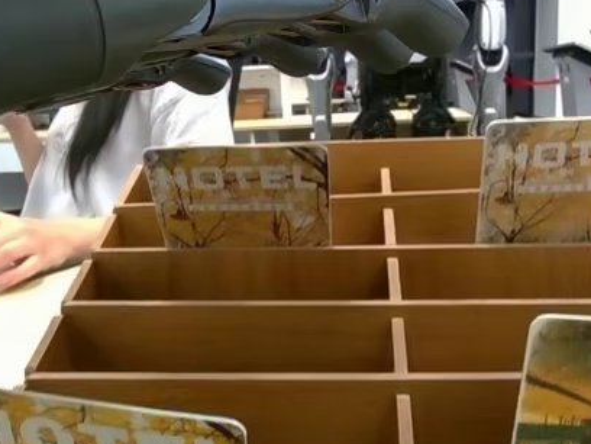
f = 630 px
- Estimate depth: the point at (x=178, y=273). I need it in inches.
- Roughly 7.7 inches.
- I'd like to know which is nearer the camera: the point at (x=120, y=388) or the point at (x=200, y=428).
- The point at (x=200, y=428).
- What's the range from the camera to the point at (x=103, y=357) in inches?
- Roughly 7.0 inches.
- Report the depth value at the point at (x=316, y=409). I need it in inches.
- Roughly 6.0 inches.
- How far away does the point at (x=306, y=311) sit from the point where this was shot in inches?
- Roughly 6.7 inches.
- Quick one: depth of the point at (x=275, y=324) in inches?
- Roughly 6.7 inches.
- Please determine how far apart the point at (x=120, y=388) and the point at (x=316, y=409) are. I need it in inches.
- Roughly 1.9 inches.
